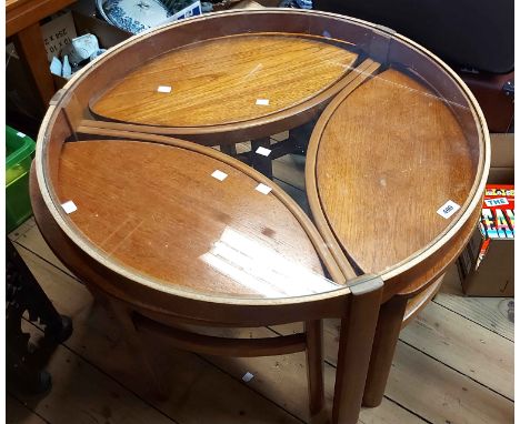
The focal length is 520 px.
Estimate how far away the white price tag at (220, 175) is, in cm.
102.7
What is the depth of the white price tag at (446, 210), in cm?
91.9
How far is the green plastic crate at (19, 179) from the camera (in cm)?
174.5
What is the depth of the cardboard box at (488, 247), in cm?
147.1
